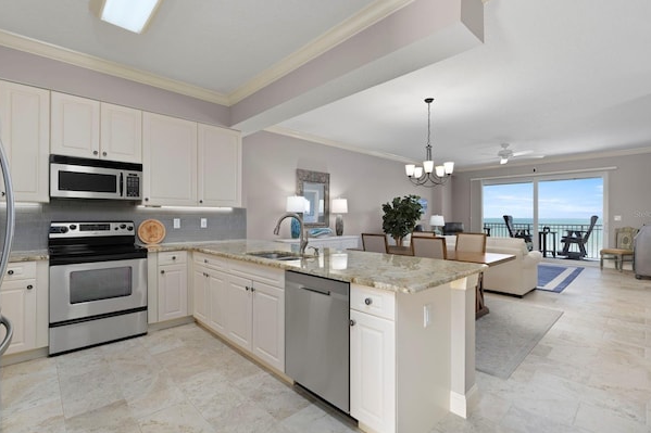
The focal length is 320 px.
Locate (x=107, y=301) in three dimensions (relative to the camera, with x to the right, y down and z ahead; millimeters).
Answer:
(-2018, 782, 2989)

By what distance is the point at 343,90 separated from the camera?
2.82 metres

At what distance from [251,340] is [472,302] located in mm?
1663

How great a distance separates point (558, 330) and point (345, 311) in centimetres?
293

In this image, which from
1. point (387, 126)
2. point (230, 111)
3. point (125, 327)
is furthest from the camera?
point (387, 126)

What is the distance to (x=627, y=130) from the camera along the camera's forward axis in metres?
5.55

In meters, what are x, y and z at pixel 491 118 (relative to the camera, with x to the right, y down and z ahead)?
(2.53, -1.49, 4.92)

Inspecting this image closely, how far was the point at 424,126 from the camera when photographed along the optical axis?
536 centimetres

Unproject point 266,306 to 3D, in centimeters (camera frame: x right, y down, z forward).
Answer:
(-44, 67, 241)

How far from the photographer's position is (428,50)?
2.13m

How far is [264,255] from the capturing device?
2.84 meters

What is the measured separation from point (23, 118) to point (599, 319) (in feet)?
20.2

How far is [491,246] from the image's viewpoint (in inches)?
191

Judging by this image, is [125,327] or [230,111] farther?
[230,111]

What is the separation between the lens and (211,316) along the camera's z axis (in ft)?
10.4

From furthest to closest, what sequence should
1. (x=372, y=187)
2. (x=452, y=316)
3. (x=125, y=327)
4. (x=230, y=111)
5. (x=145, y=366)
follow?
(x=372, y=187) > (x=230, y=111) > (x=125, y=327) > (x=145, y=366) > (x=452, y=316)

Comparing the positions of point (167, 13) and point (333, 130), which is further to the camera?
point (333, 130)

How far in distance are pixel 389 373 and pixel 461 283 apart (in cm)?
73

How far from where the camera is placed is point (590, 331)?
3389 millimetres

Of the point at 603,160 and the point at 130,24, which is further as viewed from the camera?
the point at 603,160

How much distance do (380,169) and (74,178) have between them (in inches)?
233

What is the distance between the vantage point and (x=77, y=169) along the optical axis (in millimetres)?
2961

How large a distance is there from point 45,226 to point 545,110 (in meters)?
6.09
